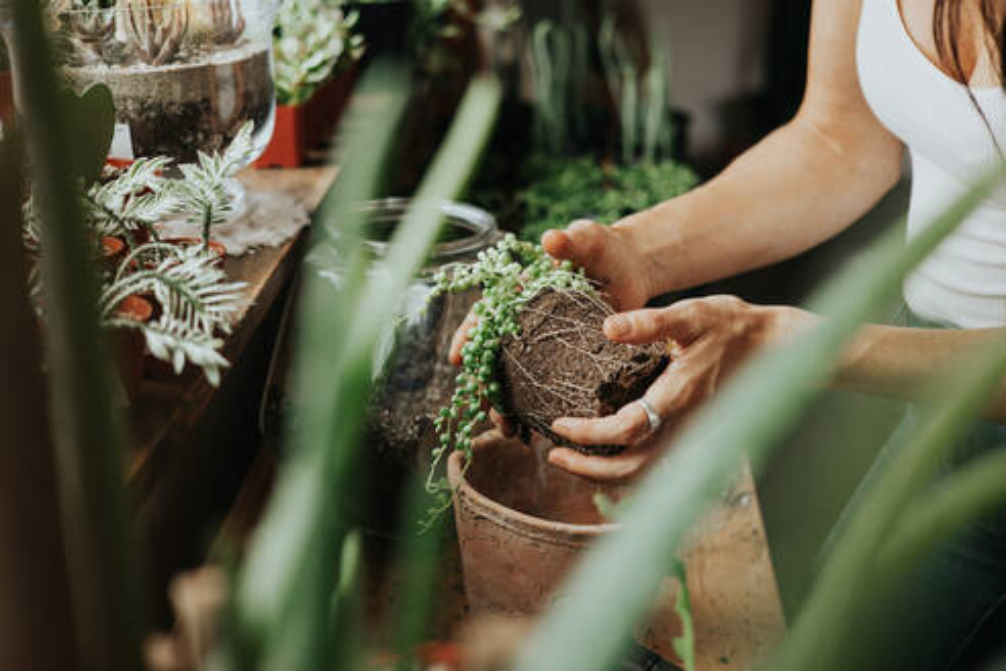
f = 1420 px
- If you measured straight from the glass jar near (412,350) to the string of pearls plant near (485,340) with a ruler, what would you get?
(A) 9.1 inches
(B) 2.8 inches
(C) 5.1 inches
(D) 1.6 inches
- C
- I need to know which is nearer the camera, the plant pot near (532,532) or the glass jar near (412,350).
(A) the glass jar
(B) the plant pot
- B
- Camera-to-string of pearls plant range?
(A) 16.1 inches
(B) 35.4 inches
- B
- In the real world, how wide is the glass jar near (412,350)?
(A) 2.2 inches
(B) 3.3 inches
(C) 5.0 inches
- C
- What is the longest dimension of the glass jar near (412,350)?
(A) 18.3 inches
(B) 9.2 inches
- B
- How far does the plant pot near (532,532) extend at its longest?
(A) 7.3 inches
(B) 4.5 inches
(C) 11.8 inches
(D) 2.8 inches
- A
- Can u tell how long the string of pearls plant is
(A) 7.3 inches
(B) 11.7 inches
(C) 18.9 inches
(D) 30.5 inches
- A
